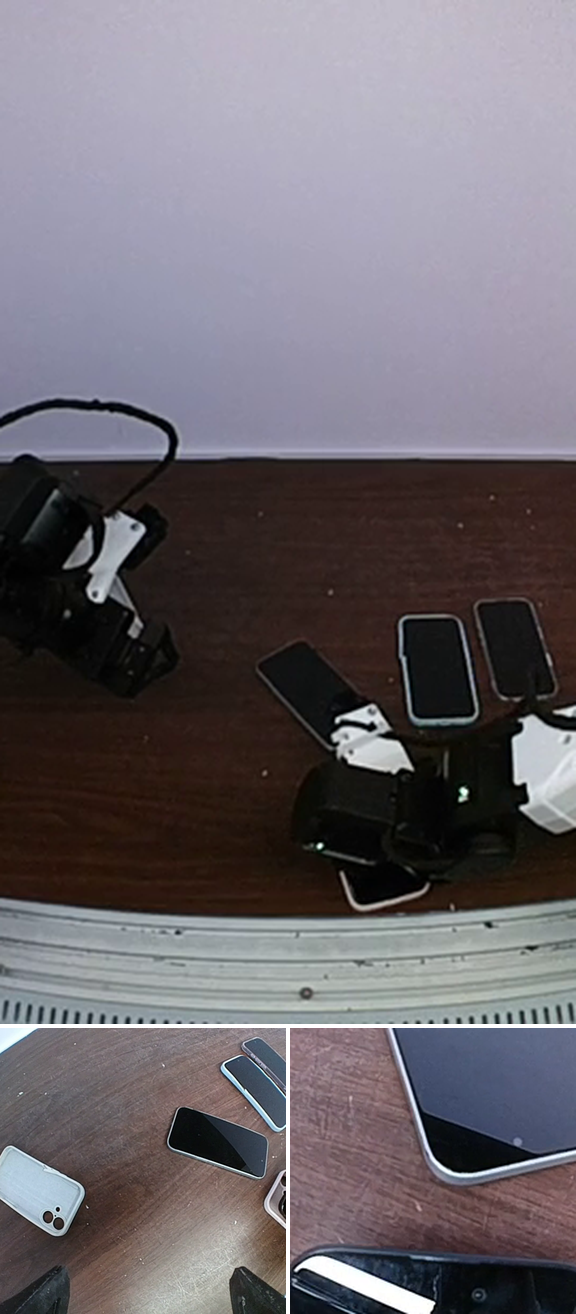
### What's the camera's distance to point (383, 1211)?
5.4 in from the camera.

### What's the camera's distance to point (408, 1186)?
5.5 in from the camera.

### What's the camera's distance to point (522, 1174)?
5.6 in from the camera.

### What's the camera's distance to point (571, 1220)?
5.4 in from the camera.

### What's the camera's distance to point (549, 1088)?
5.7 in from the camera.

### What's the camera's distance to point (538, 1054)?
5.9 in from the camera.

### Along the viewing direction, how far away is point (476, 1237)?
Estimated at 5.3 in.

